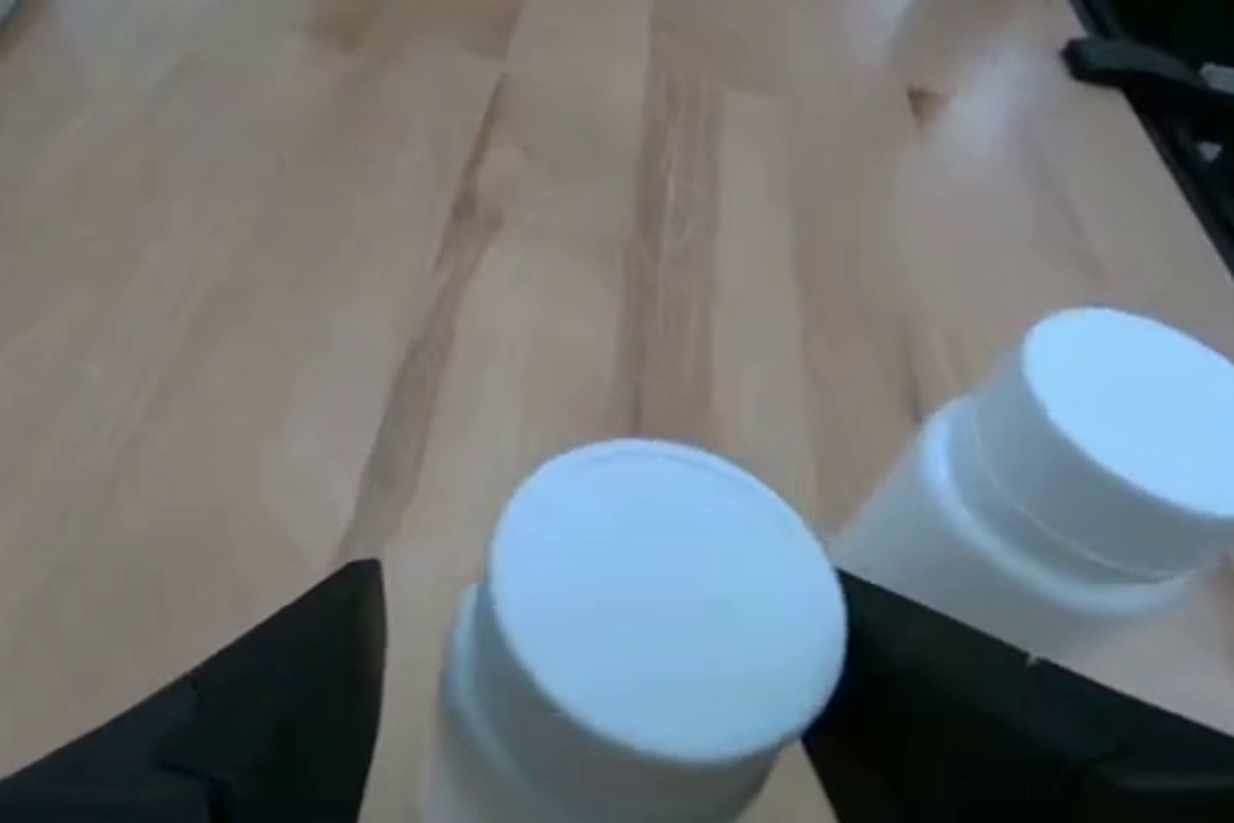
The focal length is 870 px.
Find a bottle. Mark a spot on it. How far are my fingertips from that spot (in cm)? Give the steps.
Where the fingertips would meet: pixel (572, 584), depth ~ 11.0 cm
Bottle: pixel (1084, 480), depth ~ 10.5 cm
Ahead = object depth - fingertip depth = 10.5 - 11.0 = -0.5 cm
Right of the fingertips ~ 6.2 cm
Down from the fingertips ~ -1.3 cm
Straight-line distance = sqrt(ahead**2 + right**2 + down**2) = sqrt((-0.5)**2 + 6.2**2 + (-1.3)**2) = 6.4 cm
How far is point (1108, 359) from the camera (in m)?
0.12
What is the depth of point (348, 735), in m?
0.09
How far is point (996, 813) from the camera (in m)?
0.07
